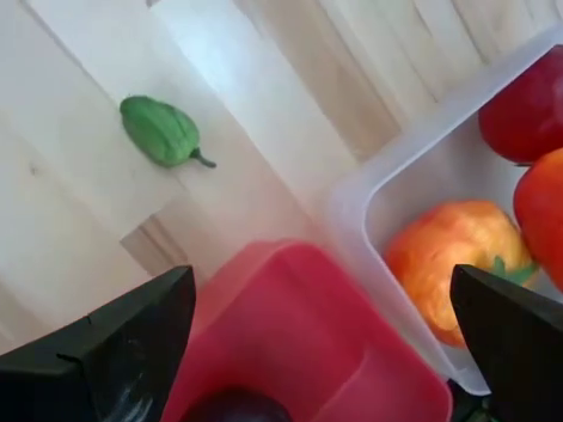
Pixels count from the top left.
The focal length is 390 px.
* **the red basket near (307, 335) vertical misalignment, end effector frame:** 3.6 inches down
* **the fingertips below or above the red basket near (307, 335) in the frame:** above
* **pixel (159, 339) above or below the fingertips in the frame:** below
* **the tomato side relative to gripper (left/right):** right
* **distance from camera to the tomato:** 7.8 inches
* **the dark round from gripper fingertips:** 4.2 inches
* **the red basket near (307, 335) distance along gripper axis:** 3.9 inches
